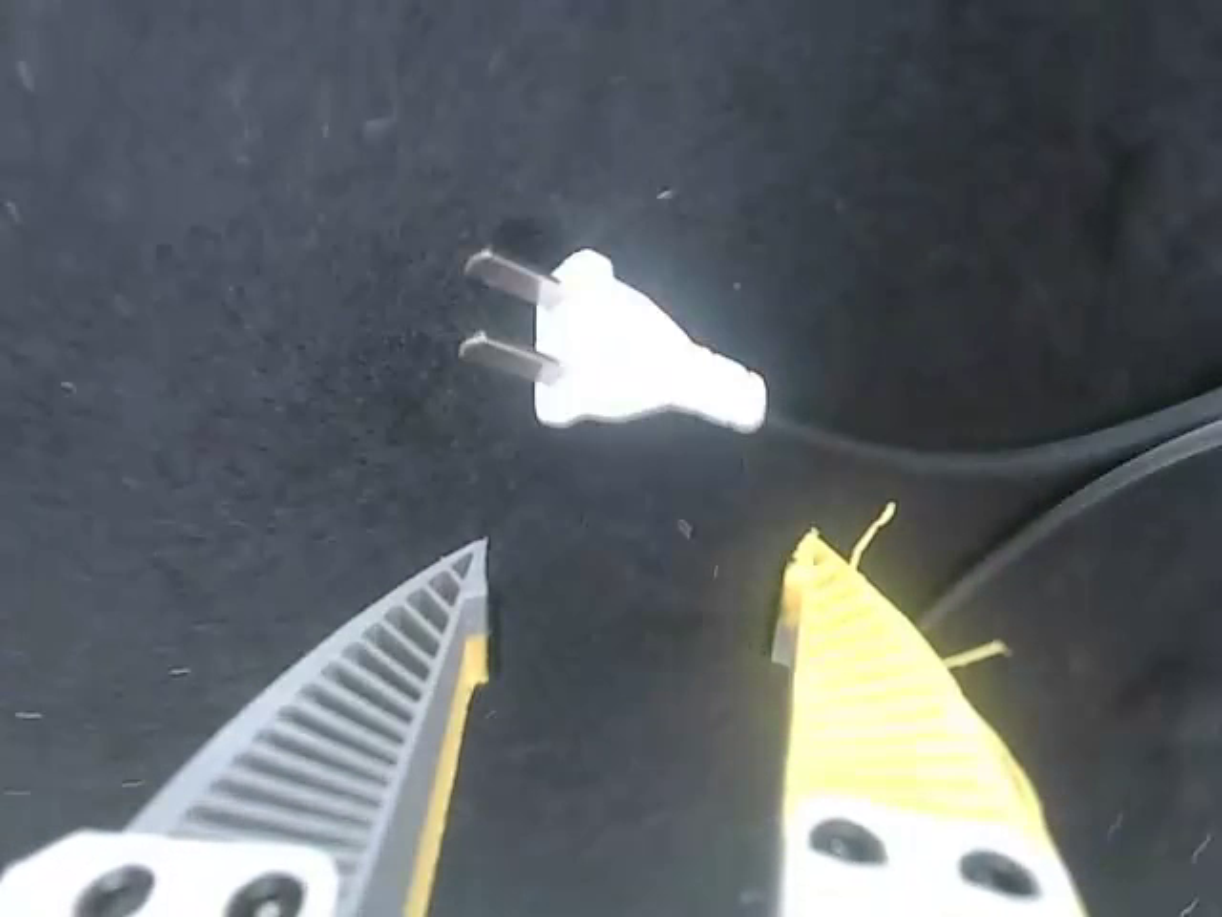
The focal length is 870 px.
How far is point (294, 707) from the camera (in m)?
0.093
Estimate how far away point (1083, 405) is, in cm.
14.9
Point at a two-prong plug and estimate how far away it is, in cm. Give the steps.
Position in the image: (621, 365)
Endpoints: (612, 420), (616, 275)
Size in the image = √((616 - 612)² + (420 - 275)²) = 145 px
Physical size ≈ 2.3 cm
Depth = focal length · physical size / size in the image = 870 · 2.3 / 145 = 13.8 cm
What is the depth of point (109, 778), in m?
0.191
